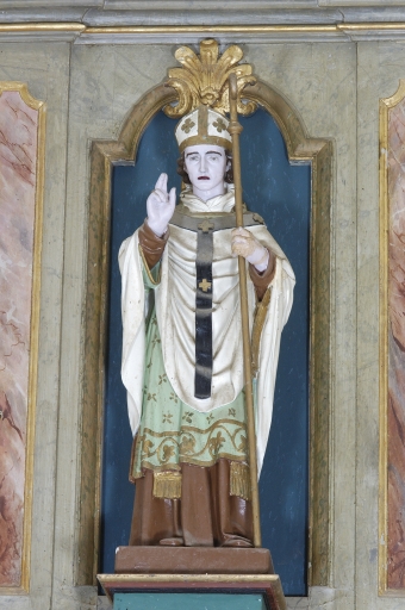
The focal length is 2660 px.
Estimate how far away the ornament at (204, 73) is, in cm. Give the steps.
Opposite edges: (167, 81), (255, 81)
Actual size ≈ 24.1 cm
Size in the image = 255 - 167 = 88 px
Distance = focal length · actual size / size in the image = 2660 · 24.1 / 88 = 728.5 cm
